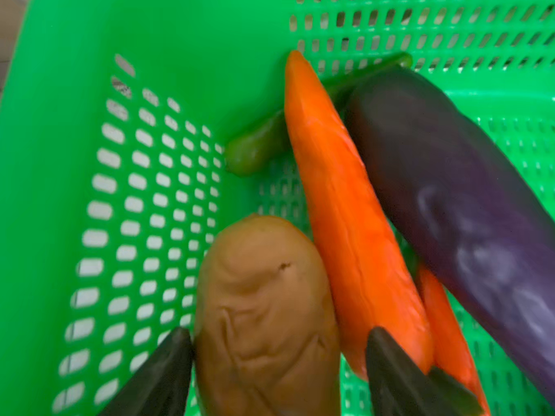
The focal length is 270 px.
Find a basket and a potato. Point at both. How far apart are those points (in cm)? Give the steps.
Basket: pixel (162, 31), depth ≈ 10.2 cm
Potato: pixel (266, 331), depth ≈ 8.2 cm
Difference across the image ≈ 10.2 cm
Depth difference = 10.2 - 8.2 = 2.0 cm
Straight-line distance = √(difference across the image² + depth difference²) = √(10.2² + 2.0²) = 10.4 cm
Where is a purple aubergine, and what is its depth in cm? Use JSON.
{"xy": [462, 206], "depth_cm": 10.3}
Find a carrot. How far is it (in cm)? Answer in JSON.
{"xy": [372, 285], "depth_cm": 10.3}
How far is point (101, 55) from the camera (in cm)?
8.7
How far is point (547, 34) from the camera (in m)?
0.134
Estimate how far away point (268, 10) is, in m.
0.119
